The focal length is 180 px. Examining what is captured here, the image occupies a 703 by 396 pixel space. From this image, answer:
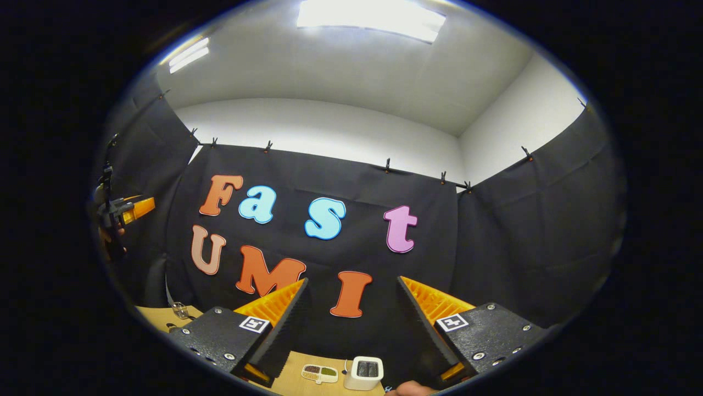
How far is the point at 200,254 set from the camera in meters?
0.641

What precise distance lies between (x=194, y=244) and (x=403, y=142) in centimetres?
188.2

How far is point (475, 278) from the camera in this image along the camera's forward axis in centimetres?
60.2

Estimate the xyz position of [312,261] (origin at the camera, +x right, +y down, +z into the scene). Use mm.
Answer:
(-135, 199, 660)

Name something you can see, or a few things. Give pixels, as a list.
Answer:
- small white box [363, 374]
- little dish [319, 374]

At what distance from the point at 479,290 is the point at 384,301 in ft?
1.423

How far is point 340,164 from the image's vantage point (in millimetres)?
798

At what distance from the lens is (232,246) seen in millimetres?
668

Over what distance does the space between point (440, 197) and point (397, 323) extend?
65.9cm

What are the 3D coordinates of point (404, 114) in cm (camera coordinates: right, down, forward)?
(63.3, -127.2, 166.6)

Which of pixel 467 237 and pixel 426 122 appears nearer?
pixel 467 237

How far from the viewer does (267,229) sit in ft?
2.288

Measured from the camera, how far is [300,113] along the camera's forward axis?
1.508m

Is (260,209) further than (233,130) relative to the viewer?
No

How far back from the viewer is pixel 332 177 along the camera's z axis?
2.541ft

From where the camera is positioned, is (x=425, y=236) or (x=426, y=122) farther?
(x=426, y=122)

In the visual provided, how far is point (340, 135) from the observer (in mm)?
1516

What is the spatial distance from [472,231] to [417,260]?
1.022 feet
